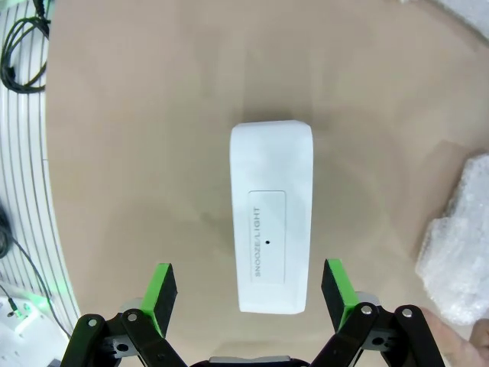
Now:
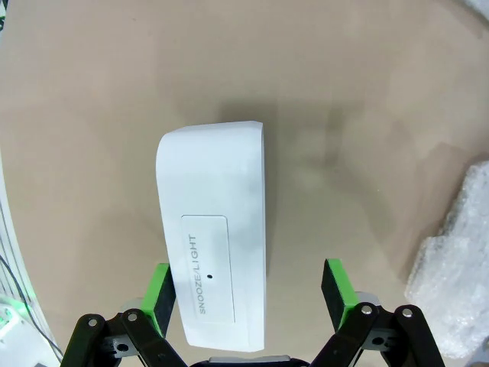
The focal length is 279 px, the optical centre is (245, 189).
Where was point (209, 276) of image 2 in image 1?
[267, 242]
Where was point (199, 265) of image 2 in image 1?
[260, 233]
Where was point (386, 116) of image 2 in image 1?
[398, 118]
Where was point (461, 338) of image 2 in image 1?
[466, 304]
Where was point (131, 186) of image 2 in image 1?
[183, 175]
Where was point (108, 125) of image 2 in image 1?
[164, 121]
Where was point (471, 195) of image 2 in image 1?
[468, 183]
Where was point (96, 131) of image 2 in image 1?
[152, 125]
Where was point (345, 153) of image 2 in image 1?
[365, 148]
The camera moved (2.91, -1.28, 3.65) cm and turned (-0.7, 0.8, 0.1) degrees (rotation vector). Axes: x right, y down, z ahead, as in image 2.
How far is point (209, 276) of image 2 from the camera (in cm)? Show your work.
Same point in image 1: (267, 242)
Lens distortion: small
Without the rotation = (267, 242) rotated by (0.7, -0.8, -0.1) degrees = (263, 238)
Disparity in x = 263 - 209 = 54 px
Pixels from centre = 263 - 245 = 18 px
Depth = (focal length * move right - pixels from centre * move ahead) / disparity = (279 * 2.91 - 18 * 3.65) / 54 = (811.89 - 65.7) / 54 = 746.19 / 54 = 13.8 cm
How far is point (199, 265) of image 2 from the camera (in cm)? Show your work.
Same point in image 1: (260, 233)
Lens distortion: small
Without the rotation = (260, 233) rotated by (0.7, -0.8, -0.1) degrees = (256, 229)
Disparity in x = 256 - 199 = 57 px
Pixels from centre = 256 - 245 = 11 px
Depth = (focal length * move right - pixels from centre * move ahead) / disparity = (279 * 2.91 - 11 * 3.65) / 57 = (811.89 - 40.15) / 57 = 771.74 / 57 = 13.5 cm
